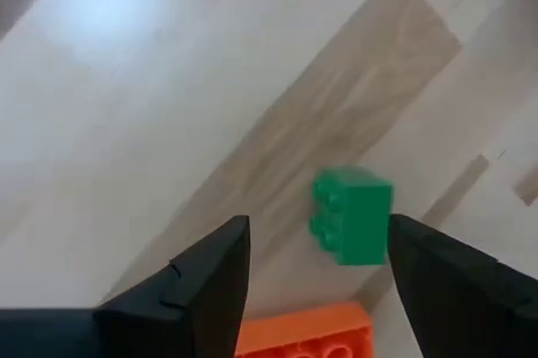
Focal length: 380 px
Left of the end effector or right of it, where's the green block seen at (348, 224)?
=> Right.
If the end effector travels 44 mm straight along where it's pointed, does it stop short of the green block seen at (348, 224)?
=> No.
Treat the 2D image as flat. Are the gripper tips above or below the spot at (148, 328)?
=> Above.
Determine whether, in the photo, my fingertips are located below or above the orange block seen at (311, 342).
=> Above.
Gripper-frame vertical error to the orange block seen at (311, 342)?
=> Down 3 in.
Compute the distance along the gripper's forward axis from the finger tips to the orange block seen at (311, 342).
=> Roughly 1 in.
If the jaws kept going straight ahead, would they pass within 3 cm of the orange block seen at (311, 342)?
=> No.
